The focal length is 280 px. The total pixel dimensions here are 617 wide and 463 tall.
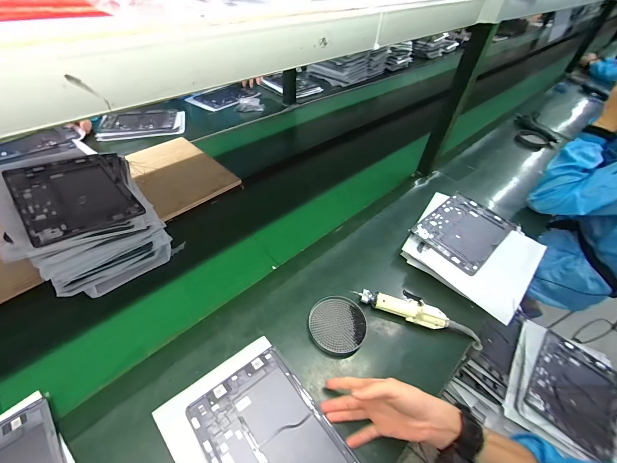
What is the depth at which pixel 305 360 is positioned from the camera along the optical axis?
515mm

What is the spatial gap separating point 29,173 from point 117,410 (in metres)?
0.484

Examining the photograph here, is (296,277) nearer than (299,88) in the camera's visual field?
Yes

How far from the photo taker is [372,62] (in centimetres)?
145.8

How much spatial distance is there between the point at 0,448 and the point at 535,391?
996mm

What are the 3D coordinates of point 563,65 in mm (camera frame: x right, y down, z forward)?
(1370, -892, 1517)

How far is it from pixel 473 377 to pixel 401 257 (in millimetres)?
339

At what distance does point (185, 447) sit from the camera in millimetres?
400

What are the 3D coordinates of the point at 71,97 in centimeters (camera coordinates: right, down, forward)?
(-19.4, -10.9, 23.1)

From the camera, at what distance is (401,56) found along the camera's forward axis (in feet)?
5.023

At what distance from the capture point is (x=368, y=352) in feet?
1.744

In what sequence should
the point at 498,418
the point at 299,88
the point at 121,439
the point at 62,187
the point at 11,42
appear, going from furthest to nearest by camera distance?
the point at 299,88, the point at 498,418, the point at 62,187, the point at 121,439, the point at 11,42

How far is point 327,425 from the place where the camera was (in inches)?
17.56

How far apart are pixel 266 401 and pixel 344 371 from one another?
144mm

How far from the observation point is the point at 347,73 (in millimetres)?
1371

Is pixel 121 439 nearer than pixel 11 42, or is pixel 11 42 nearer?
pixel 11 42

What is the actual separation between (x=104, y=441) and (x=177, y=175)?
2.097 ft

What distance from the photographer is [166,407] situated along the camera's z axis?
42.7 cm

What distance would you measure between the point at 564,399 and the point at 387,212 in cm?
59.9

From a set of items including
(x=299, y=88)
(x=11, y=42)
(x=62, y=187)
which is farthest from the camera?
(x=299, y=88)

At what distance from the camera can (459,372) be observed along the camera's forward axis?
2.289 feet

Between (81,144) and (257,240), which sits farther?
(81,144)

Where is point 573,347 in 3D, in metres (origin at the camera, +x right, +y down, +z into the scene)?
(0.713, 0.311, 0.760)
